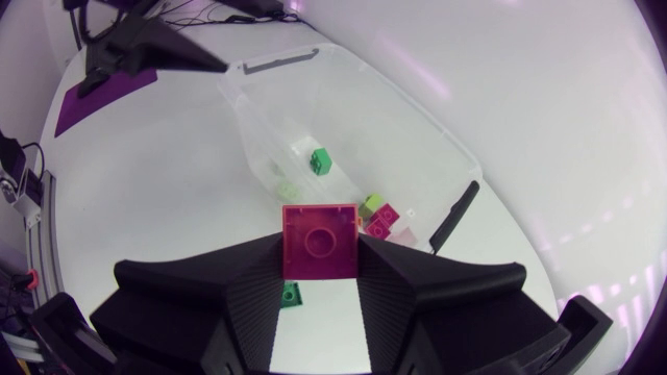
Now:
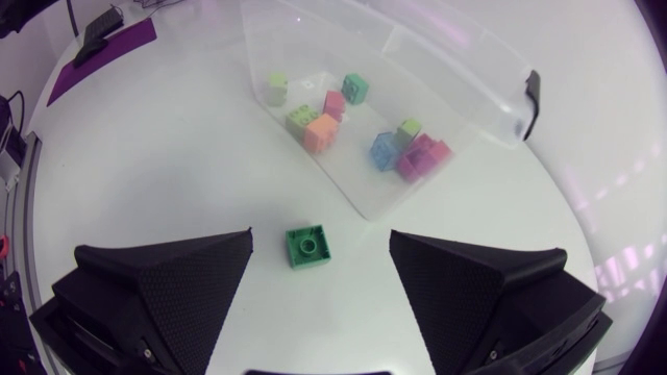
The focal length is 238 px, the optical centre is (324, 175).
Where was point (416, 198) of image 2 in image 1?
hidden
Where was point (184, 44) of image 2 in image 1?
[183, 91]
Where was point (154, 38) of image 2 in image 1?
[155, 79]
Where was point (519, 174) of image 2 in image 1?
[479, 223]
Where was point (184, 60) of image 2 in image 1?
[184, 113]
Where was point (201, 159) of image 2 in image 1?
[207, 223]
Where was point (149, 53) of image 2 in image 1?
[149, 96]
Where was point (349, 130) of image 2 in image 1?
hidden
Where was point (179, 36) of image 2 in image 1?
[177, 80]
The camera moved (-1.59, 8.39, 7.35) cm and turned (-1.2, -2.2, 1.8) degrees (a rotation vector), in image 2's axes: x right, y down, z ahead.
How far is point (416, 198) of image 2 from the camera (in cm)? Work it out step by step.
In image 1: hidden, so can't triangulate
Depth by eye ≈ 25.7 cm
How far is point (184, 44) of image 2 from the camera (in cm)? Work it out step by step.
In image 1: (183, 91)
Lens distortion: too large to triangulate
Depth by eye ≈ 37.4 cm
